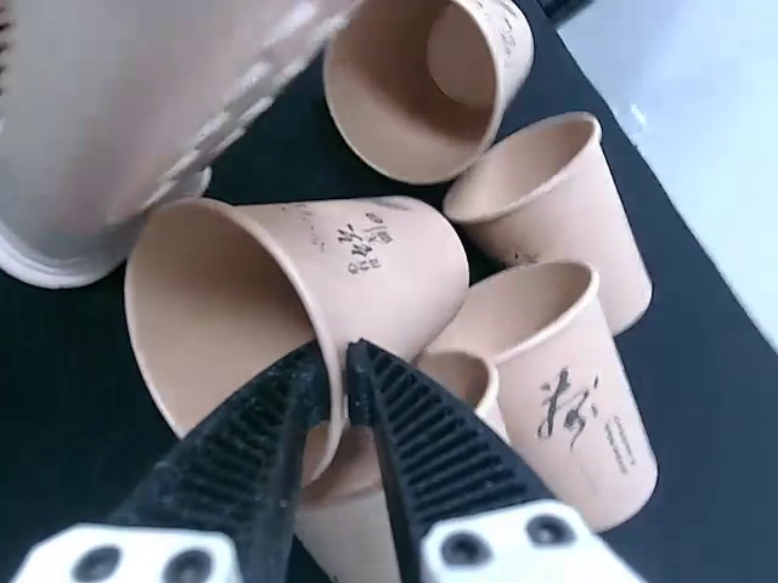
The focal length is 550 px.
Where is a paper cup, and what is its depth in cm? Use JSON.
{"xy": [533, 318], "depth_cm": 21.4}
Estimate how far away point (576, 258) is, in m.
0.228
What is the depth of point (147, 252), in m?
0.147
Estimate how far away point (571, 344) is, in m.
0.175
